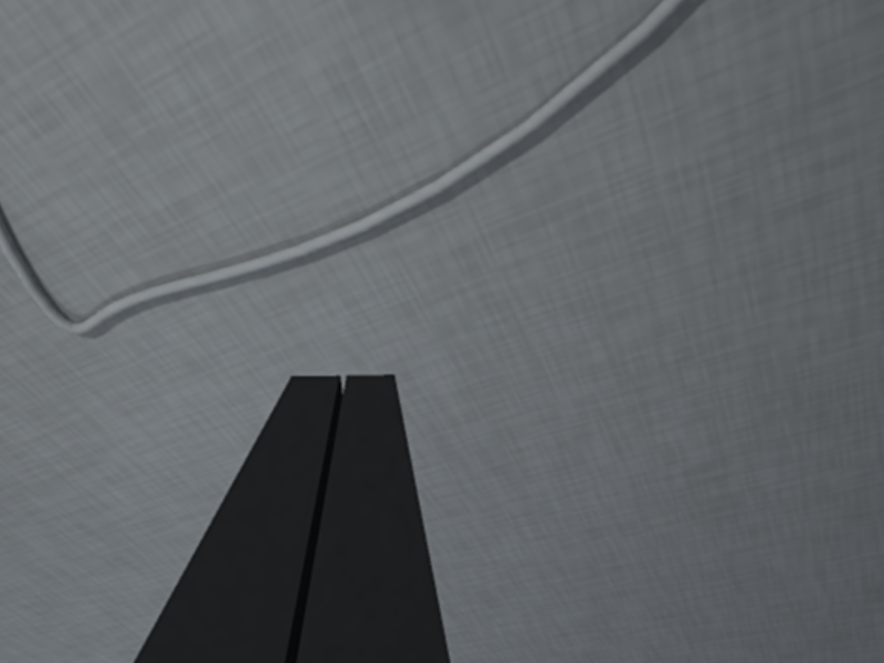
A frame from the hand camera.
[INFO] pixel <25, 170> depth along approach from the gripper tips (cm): 20
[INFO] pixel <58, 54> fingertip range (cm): 24
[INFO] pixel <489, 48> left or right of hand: right
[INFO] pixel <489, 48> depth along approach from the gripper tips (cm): 20
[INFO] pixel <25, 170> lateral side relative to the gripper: left
